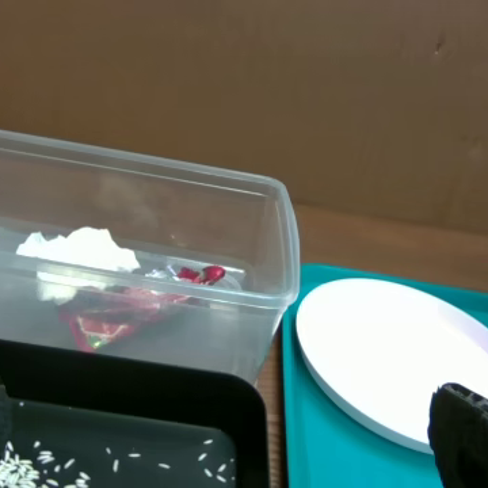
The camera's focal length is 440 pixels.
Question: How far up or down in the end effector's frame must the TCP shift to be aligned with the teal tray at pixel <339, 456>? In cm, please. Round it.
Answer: 17 cm down

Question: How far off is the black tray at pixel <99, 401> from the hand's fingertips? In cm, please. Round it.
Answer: 21 cm

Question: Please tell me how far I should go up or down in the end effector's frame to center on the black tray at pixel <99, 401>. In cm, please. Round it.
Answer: 14 cm down

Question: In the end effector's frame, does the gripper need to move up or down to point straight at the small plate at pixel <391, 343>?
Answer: down

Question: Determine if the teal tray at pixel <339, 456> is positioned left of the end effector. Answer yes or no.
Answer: no

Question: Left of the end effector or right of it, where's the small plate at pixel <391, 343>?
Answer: right

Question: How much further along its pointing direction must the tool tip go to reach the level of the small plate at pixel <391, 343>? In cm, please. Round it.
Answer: 23 cm

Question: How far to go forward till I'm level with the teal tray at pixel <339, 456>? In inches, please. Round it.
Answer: 5 in

